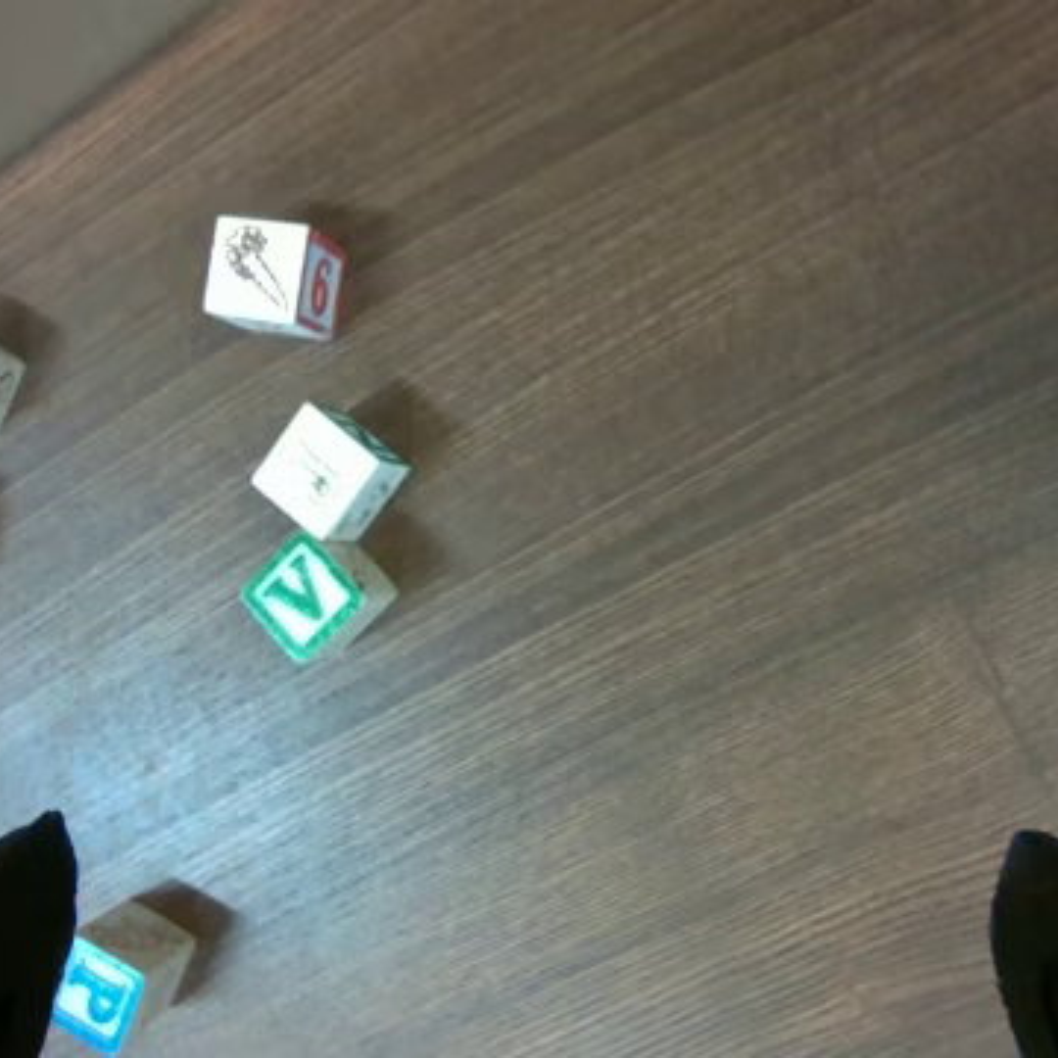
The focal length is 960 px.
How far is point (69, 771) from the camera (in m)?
0.331
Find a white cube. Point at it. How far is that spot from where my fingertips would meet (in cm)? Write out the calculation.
Where the fingertips would meet: at (533, 876), depth ≈ 9.5 cm
White cube: at (280, 263), depth ≈ 28.1 cm
Ahead = object depth - fingertip depth = 28.1 - 9.5 = 18.6 cm
Right of the fingertips ≈ -7.5 cm
Down from the fingertips ≈ -11.2 cm
Straight-line distance = √(ahead² + right² + down²) = √(18.6² + (-7.5)² + (-11.2)²) = 23.0 cm
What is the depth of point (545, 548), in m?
0.297
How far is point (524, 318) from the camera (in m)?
0.298
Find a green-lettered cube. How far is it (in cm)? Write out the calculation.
Pixel: (318, 592)
Edge pixels: (277, 555), (356, 634)
Size in the image = √((356 - 277)² + (634 - 555)²) = 112 px
Real size ≈ 3.3 cm
Distance = focal length × real size / size in the image = 960 × 3.3 / 112 = 28.3 cm
